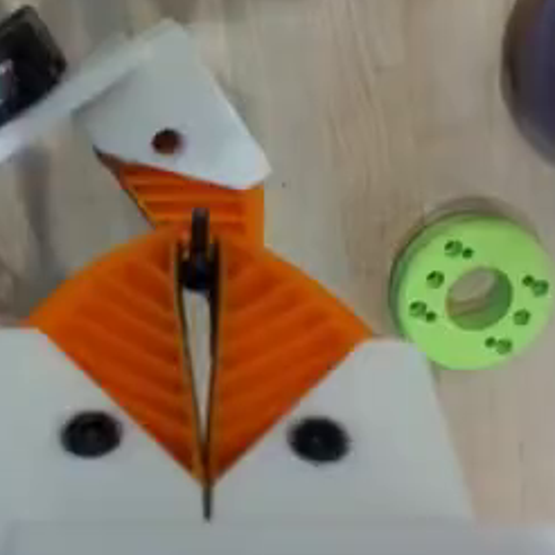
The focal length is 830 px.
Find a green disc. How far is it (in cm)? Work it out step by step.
Location: (472, 283)
Endpoints: (391, 292), (553, 292)
Size in the image = 553 - 391 = 162 px
Real size ~ 9.2 cm
Distance = focal length * real size / size in the image = 830 * 9.2 / 162 = 47.1 cm
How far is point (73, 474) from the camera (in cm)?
12.8
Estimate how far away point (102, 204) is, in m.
0.432
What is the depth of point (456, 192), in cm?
45.2
